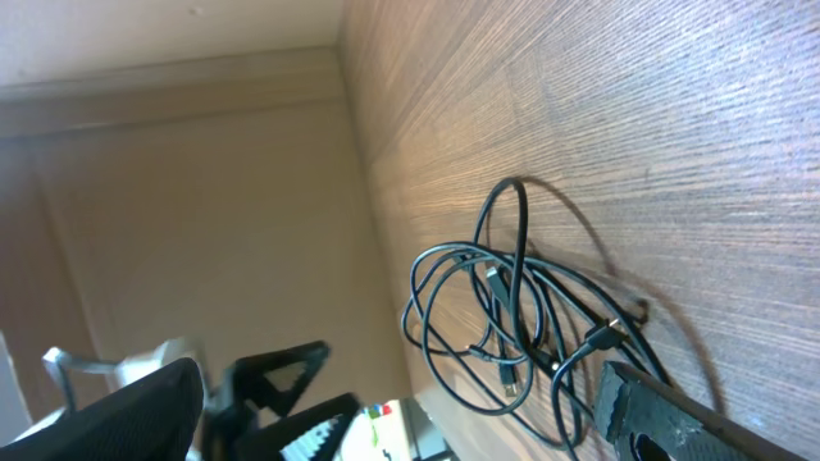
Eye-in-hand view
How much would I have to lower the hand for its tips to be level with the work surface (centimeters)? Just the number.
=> 15.3
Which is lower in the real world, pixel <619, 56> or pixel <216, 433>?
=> pixel <619, 56>
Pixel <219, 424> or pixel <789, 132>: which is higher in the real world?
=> pixel <219, 424>
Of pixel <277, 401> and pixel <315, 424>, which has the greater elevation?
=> pixel <277, 401>
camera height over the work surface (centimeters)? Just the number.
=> 16.9
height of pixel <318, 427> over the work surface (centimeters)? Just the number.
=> 18.3
